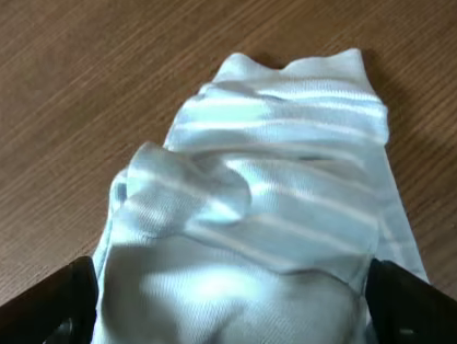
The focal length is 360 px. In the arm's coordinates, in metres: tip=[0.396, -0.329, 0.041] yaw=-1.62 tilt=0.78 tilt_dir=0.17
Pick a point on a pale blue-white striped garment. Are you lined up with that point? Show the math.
Pale blue-white striped garment: at (257, 211)
Where the gripper would land, going straight down: (240, 276)
Error right in the image ≈ 0.004 m
Error up in the image ≈ 0.018 m
Image right, in the arm's axes = (cos(yaw), sin(yaw)) = (cos(-1.62), sin(-1.62)) = (-0.049, -0.999)
Image up, in the arm's axes = (-sin(yaw), cos(yaw)) = (0.999, -0.049)
Move = error right × image right + error up × image up = 0.004 × (-0.049, -0.999) + 0.018 × (0.999, -0.049) = (0.018, -0.005) m
New position = tip + move = (0.396, -0.329) + (0.018, -0.005) = (0.414, -0.334) m
Length of the move = √(0.018² + (-0.005)²) = 0.019 m
Lined up (within 0.02 m)? 0.019 < 0.02, so yes
